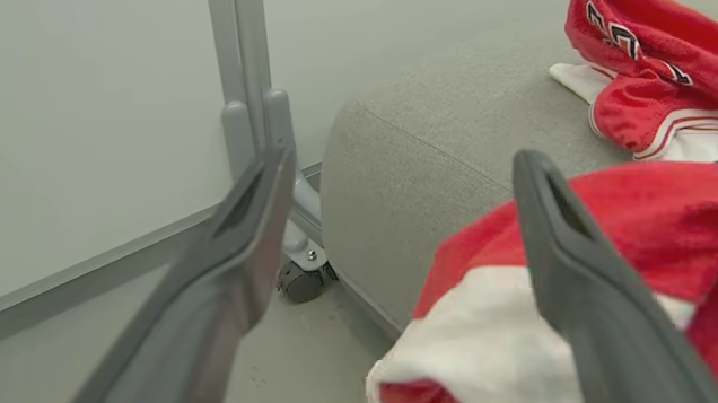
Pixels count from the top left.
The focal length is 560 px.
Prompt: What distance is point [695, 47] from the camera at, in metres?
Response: About 0.422 meters

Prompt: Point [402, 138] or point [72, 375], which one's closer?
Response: Point [402, 138]

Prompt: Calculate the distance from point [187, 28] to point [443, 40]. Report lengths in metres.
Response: About 0.496 meters

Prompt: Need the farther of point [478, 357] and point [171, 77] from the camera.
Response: Point [171, 77]

